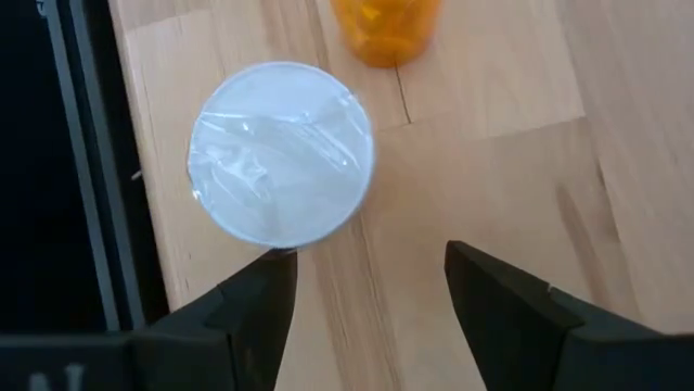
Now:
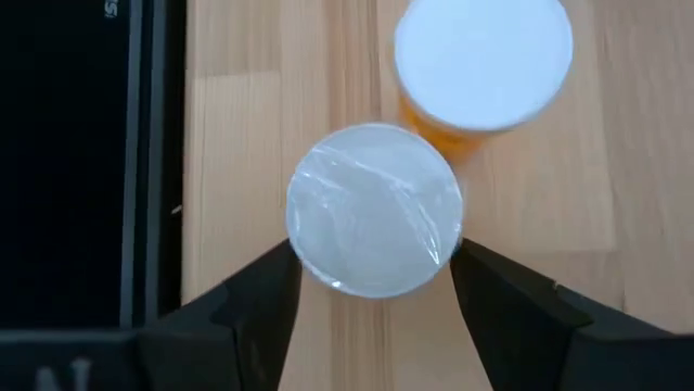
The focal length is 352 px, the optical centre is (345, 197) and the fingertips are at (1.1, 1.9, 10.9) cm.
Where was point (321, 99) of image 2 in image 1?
[257, 24]
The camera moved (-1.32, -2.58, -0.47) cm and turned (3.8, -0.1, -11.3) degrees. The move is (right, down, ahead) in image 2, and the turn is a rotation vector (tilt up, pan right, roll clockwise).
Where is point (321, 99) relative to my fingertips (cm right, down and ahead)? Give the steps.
Match in image 1: (257, 24)
Lens distortion: small
Corrected for the turn = (257, 24) rotated by (-3.8, 0.1, 11.3) degrees = (293, 39)
Parallax in y = 39 - 99 = -60 px
Pixels from centre = 39 - 197 = -158 px
Depth = (focal length * move down - pixels from centre * move ahead) / parallax = (352 * (-2.58) - (-158) * (-0.47)) / (-60) = (-908.16 - 74.26) / (-60) = -982.42 / (-60) = 16.4 cm
Right of the camera = (x - centre x) * depth / focal length = (321 - 345) * 16.4 / 352 = -1.1 cm
Down from the camera = (y - centre y) * depth / focal length = (99 - 197) * 16.4 / 352 = -4.6 cm
Offset = (right, down, depth) - fingertips = (-1.1, -4.6, 16.4) - (1.1, 1.9, 10.9) = (-2.2, -6.5, 5.5) cm
Between the fingers? no
